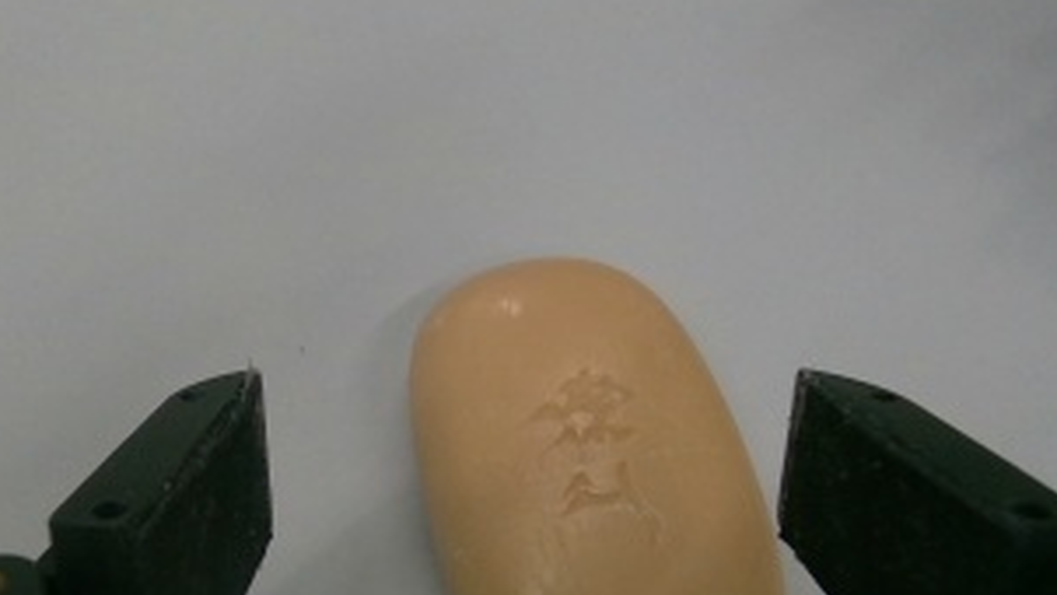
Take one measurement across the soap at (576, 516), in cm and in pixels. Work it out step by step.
True span ~ 5.5 cm
Edges: (438, 563), (747, 460)
Span in the image = sqrt((747 - 438)**2 + (563 - 460)**2) = 326 px
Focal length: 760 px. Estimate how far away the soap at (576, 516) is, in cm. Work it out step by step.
Distance from the camera = focal length * true span / span in the image = 760 * 5.5 / 326 = 12.8 cm
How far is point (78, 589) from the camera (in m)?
0.066
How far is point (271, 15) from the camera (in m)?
0.204
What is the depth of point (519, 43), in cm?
20.1
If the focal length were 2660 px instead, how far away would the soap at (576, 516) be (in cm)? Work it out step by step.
Distance from the camera = focal length * true span / span in the image = 2660 * 5.5 / 326 = 44.9 cm
